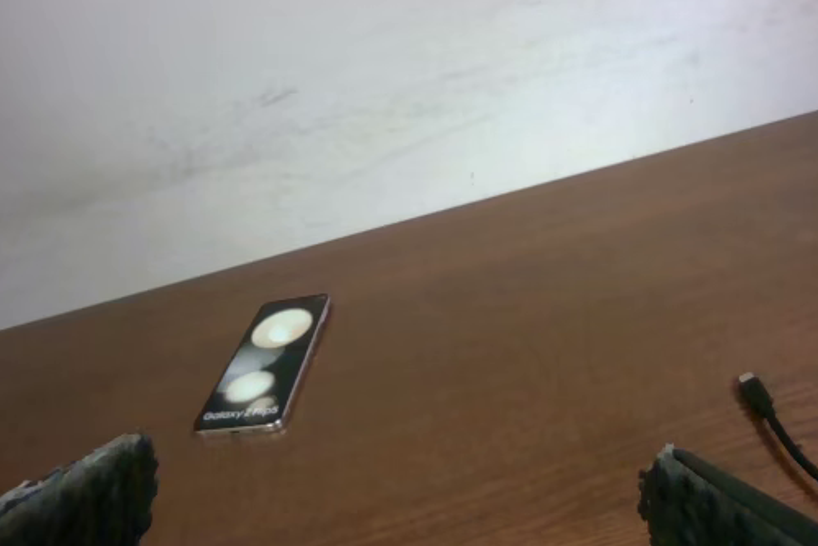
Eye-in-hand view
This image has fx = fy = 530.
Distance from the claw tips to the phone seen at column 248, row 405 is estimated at 327 mm.
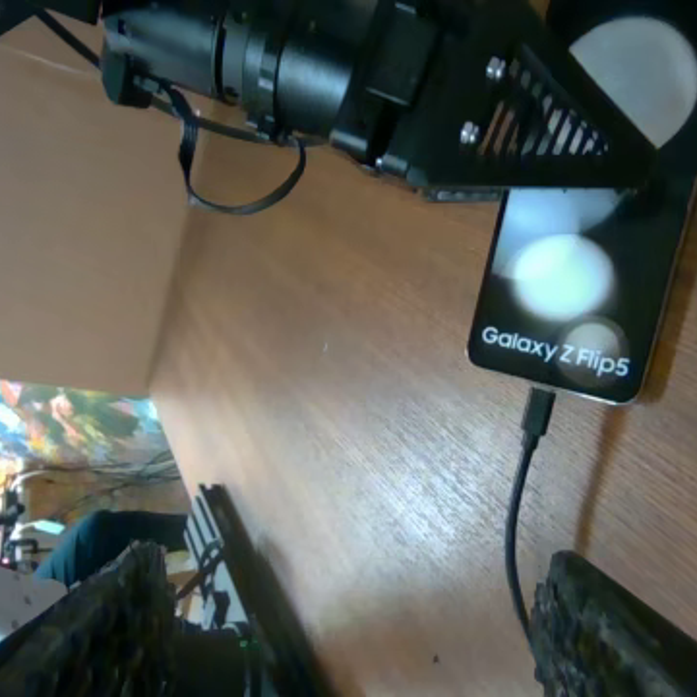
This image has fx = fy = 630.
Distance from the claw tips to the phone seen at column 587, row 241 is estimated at 210 mm.
